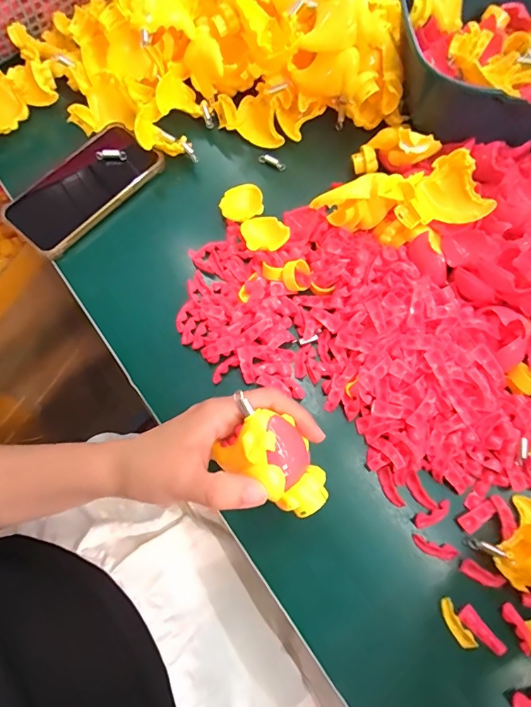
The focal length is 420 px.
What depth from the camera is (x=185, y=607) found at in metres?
0.351

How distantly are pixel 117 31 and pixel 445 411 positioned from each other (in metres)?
0.446

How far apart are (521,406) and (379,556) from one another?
15.1cm

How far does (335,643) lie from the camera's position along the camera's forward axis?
27.5 cm

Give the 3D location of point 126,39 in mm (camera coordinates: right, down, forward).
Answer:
(-133, -299, 399)

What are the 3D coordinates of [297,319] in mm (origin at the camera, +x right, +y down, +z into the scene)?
(27, -28, 348)

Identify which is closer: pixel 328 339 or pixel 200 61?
pixel 328 339

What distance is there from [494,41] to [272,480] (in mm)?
479

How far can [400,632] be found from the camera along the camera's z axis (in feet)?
0.911

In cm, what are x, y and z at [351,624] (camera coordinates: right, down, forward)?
(5.7, 18.0, 27.8)

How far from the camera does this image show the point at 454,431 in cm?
29.9

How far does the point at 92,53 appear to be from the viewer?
44.3 cm

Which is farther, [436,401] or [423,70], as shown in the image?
[423,70]

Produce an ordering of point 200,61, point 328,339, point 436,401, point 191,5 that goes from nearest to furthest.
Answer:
1. point 436,401
2. point 328,339
3. point 200,61
4. point 191,5

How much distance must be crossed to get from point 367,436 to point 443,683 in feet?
0.555

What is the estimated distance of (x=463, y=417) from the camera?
0.979 feet

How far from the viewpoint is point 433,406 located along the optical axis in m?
0.300

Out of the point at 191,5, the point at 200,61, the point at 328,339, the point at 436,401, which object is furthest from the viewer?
the point at 191,5

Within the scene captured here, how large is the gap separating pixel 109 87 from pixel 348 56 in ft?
0.749

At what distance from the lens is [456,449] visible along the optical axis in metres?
0.298

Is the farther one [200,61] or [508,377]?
[200,61]

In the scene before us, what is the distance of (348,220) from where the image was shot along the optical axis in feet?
1.136

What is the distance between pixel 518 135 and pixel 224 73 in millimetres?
276
